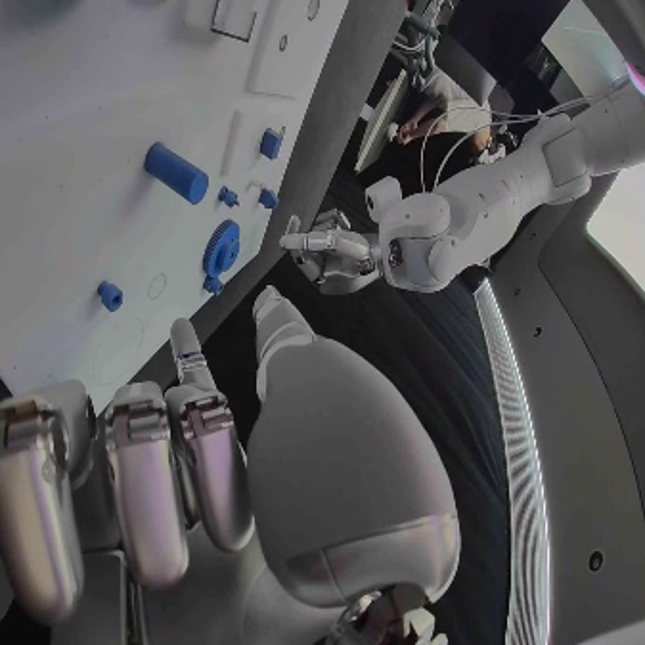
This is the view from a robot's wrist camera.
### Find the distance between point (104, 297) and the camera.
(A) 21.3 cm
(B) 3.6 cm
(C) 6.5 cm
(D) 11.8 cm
D

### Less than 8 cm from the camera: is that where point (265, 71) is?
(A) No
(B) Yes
A

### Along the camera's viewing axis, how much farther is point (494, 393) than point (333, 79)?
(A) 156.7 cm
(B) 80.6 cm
A

